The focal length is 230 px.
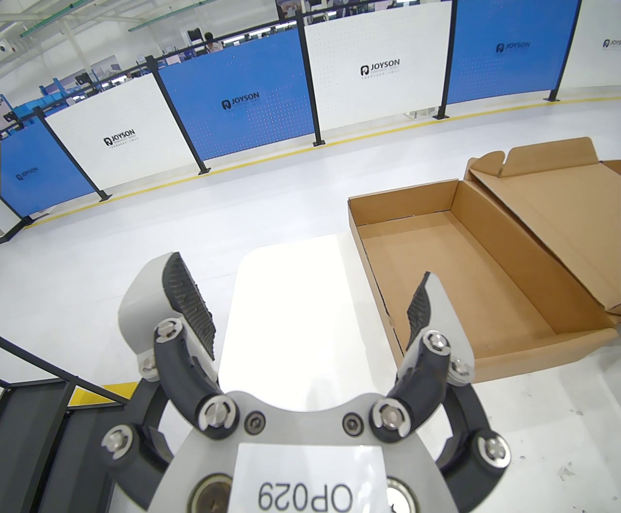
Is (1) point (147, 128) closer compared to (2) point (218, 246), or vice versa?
(2) point (218, 246)

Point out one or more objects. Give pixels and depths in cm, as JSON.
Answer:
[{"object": "tabletop", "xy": [290, 311], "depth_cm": 35.2}]

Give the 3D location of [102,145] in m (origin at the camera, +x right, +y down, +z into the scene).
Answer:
(-1.990, -1.162, 2.214)

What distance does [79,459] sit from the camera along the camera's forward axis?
2.213 feet

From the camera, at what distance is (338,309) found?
1.114 feet

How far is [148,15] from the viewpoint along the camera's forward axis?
2435 mm

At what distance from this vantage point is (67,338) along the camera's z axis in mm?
1374

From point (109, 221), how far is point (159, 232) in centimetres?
78.6

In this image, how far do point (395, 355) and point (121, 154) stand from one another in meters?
3.08

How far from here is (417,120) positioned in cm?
244.2

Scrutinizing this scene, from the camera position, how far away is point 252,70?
78.33 inches

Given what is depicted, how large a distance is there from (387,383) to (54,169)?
3579 mm

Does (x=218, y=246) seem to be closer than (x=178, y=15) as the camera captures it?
Yes

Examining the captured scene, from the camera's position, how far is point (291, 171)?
7.144 feet

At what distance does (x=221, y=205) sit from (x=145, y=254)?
0.71 m

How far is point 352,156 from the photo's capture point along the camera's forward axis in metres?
2.14

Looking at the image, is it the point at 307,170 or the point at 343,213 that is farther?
the point at 307,170

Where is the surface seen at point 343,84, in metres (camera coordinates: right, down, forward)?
(0.418, -1.667, 2.145)
